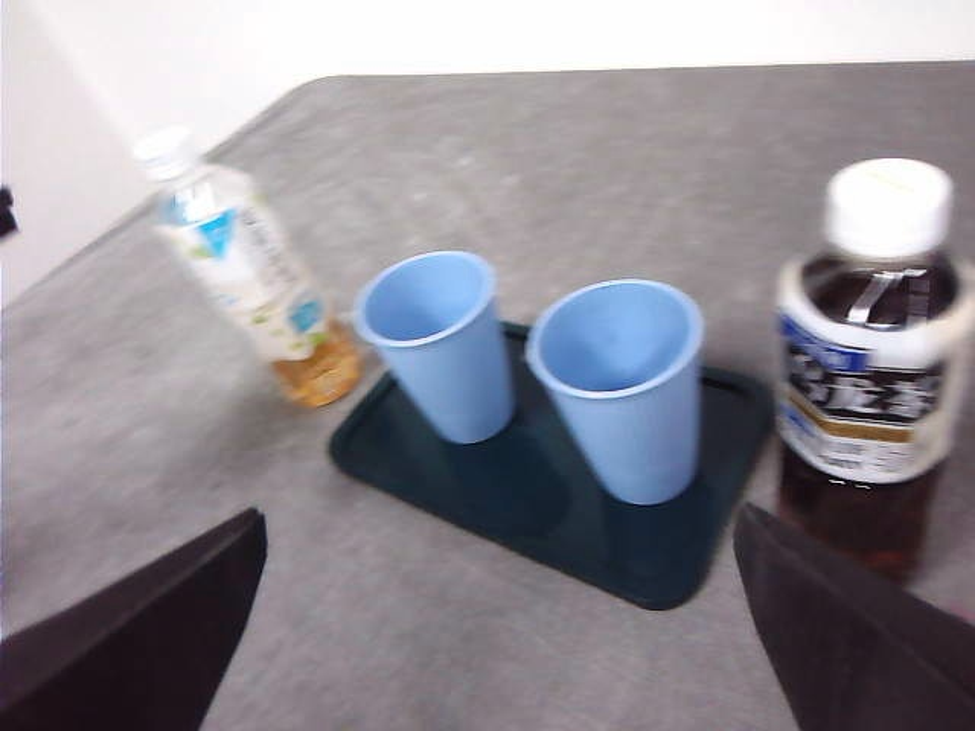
### What is the length of the bottle seen at (218,224) at its widest or tallest, whichever is longer? No need to be exact.
20 cm.

### Do you know how wide the bottle seen at (218,224) is? No need to be exact.
6 cm.

### Find the distance between the bottle seen at (218,224) and the camera. No need to be exact.
39 cm.

### Give me the depth of the tray. No need to be exact.
40 cm.

